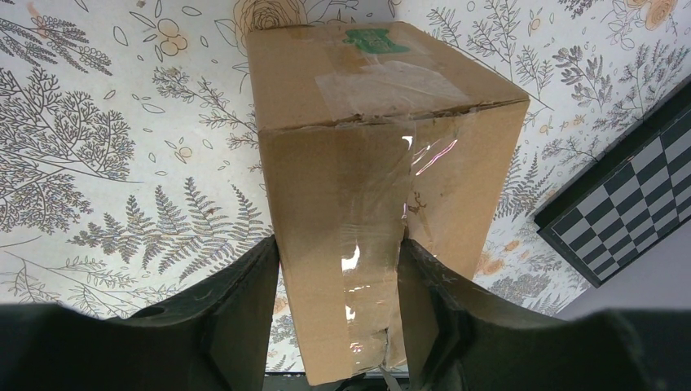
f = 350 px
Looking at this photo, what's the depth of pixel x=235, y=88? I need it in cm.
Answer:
20.6
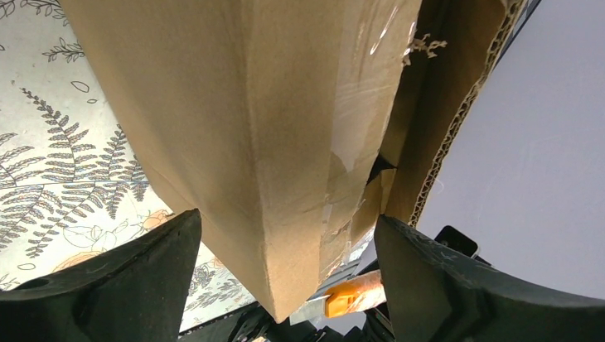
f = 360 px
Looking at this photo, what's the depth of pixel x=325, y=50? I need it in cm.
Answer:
8.0
